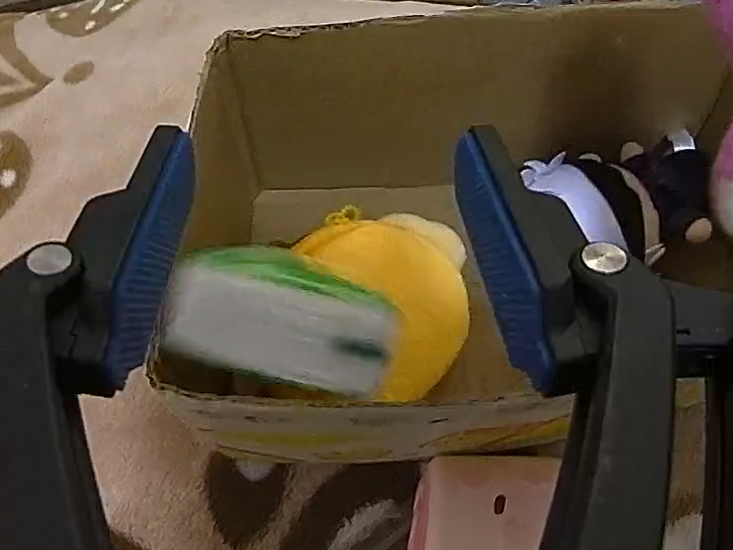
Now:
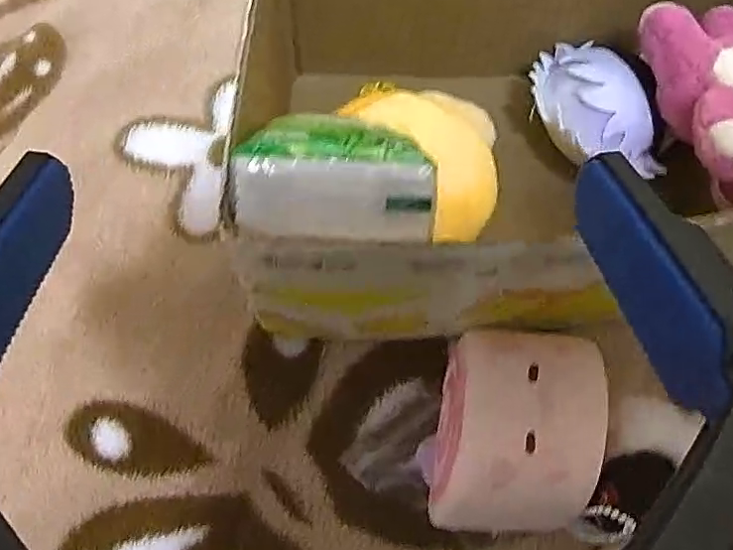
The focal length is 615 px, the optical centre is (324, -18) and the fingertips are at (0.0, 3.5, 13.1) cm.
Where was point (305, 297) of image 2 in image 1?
[255, 437]
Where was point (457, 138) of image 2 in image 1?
[422, 268]
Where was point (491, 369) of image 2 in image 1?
[455, 503]
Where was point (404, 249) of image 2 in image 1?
[343, 409]
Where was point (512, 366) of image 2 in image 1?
[477, 499]
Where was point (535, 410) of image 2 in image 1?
[501, 541]
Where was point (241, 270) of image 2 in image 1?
[181, 415]
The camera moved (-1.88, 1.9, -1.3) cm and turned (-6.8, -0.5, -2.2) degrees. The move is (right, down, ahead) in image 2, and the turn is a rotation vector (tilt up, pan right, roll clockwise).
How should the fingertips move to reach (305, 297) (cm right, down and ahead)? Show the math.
In image 1: (255, 437)
Lens distortion: too large to triangulate
Estimated depth ≈ 17.5 cm
Right of the camera ≈ -0.6 cm
Down from the camera ≈ 9.9 cm
From the fingertips = (right, down, depth) - fingertips = (-0.6, 9.9, 17.5) - (0.0, 3.5, 13.1) = (-0.6, 6.4, 4.4) cm
Between the fingers? no
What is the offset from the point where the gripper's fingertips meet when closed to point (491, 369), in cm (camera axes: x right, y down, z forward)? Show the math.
In image 1: (455, 503)
Lens distortion: large, but it has little effect on this depth
Without the rotation = (455, 503) rotated by (6.8, 0.5, 2.2) degrees = (432, 393)
Parallax in x = 432 - 491 = -59 px
Pixels from centre = 432 - 324 = 108 px
Depth = (focal length × move right - pixels from centre × move ahead) / parallax = (615 × (-1.88) - 108 × (-1.3)) / (-59) = (-1156.2 - (-140.4)) / (-59) = -1015.8 / (-59) = 17.2 cm
Right of the camera ≈ 5.7 cm
Down from the camera ≈ 13.1 cm
From the fingertips = (right, down, depth) - fingertips = (5.7, 13.1, 17.2) - (0.0, 3.5, 13.1) = (5.7, 9.6, 4.1) cm
Between the fingers? no
